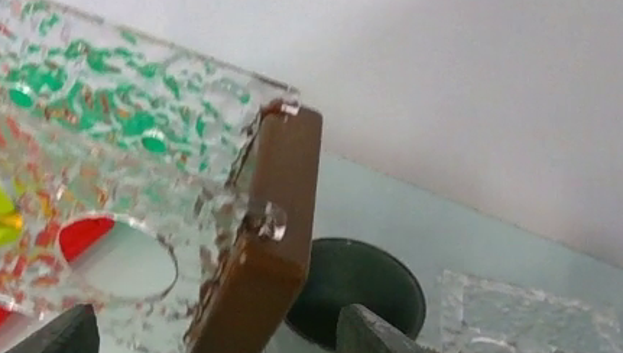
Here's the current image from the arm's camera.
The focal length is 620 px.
The camera is separated from the dark mug at (354, 277) by 15.7 inches.
The direct distance between the dark mug at (354, 277) and the point at (589, 307) works out to 5.4 inches.
The distance from the camera to the point at (568, 142) comes out to 23.1 inches.
Measured point to point, the point at (497, 245) and the point at (237, 185) are 17.3 inches apart.
Comparing the point at (500, 292) and the point at (497, 245), the smaller distance from the camera belongs to the point at (500, 292).
In this image, the depth of the point at (508, 308) is roughly 14.8 inches.
In terms of distance to the camera, between the point at (589, 307) and the point at (237, 185) the larger belongs to the point at (589, 307).
The range from the camera to the point at (192, 269) is 6.5 inches.
